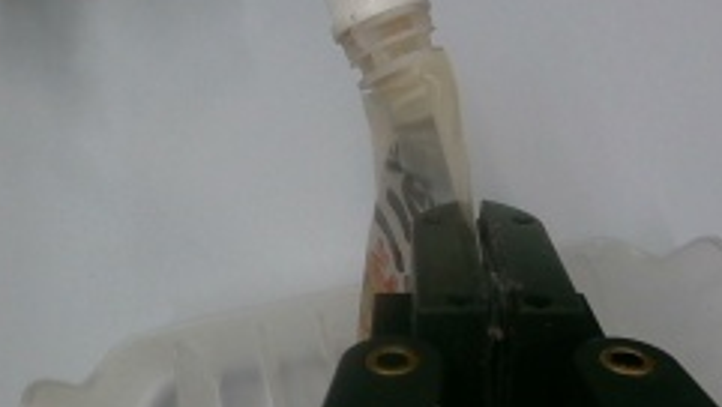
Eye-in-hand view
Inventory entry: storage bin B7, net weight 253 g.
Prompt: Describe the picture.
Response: A black gripper is in front of a crumpled, translucent plastic bottle with a white cap, with a clear plastic container and a pale surface behind.

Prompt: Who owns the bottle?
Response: Can't tell from the photo.

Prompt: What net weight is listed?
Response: 253 g

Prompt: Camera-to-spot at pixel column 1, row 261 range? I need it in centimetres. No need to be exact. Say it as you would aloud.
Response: Thirty-one centimetres

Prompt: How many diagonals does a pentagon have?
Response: A pentagon has five diagonals.

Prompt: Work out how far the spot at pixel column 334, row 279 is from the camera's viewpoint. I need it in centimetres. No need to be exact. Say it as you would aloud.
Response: Thirty-one centimetres

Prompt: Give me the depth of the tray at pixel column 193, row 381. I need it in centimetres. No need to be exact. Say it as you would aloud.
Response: Twenty-nine centimetres

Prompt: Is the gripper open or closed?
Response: Its jaws are closed or very nearly closed.

